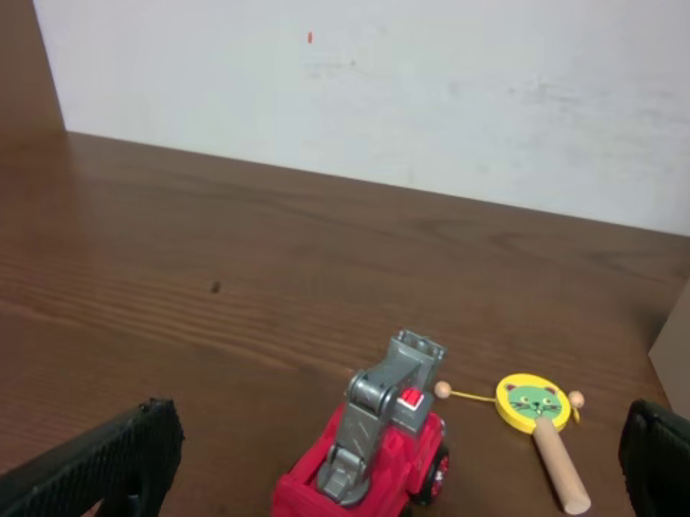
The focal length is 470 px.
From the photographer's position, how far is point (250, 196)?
1.851 feet

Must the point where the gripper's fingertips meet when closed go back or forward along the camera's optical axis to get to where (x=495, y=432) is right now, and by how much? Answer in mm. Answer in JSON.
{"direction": "forward", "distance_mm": 196}

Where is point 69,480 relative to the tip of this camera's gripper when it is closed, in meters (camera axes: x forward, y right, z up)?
(-0.021, -0.050, 0.001)

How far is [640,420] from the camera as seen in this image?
0.08m

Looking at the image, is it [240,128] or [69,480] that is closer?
[69,480]

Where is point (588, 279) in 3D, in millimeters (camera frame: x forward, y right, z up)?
(453, 249, -21)

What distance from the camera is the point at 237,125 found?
633 mm

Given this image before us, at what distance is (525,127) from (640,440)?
52.1 cm

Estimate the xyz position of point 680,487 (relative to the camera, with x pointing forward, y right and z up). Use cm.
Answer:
(6.6, 5.2, -3.5)

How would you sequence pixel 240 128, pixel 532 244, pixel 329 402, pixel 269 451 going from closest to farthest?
1. pixel 269 451
2. pixel 329 402
3. pixel 532 244
4. pixel 240 128

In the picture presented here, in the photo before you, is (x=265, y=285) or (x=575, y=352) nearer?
(x=575, y=352)

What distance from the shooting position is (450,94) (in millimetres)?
540

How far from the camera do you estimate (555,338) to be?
37.4cm

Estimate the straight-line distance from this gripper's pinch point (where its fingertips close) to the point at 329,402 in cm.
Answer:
22.4

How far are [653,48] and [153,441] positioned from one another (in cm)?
58.0

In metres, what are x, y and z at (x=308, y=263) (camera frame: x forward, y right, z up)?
(0.450, -0.034, -0.005)

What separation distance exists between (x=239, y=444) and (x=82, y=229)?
1.019 feet

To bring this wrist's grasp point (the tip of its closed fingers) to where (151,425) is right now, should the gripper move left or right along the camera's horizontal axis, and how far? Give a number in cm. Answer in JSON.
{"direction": "left", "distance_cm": 4.6}

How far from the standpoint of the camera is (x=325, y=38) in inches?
21.49

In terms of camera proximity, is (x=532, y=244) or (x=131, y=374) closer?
(x=131, y=374)

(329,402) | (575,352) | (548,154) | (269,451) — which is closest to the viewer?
(269,451)

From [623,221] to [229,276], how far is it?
484mm

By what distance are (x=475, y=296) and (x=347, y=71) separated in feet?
1.03

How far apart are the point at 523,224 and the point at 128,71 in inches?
21.40

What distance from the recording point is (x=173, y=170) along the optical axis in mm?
615

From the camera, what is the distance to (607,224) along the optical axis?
1.850ft

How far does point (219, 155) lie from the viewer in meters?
0.66
